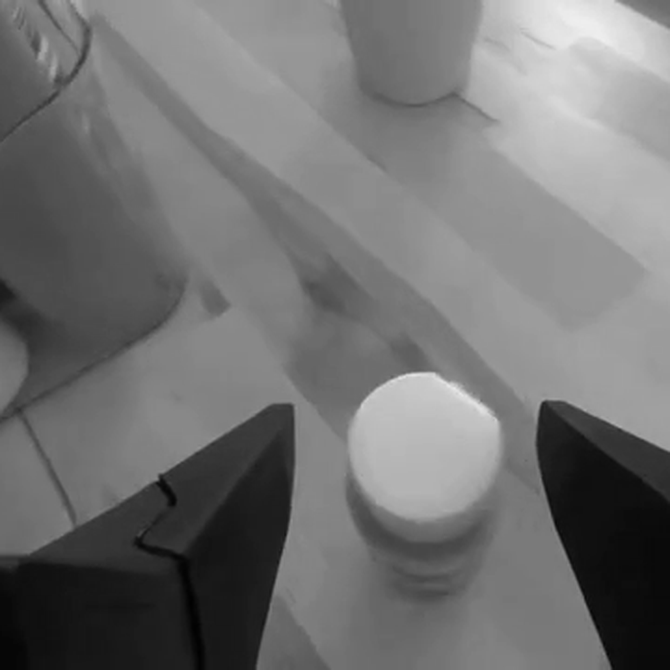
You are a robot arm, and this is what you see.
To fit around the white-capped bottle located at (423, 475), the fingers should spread 27 millimeters.
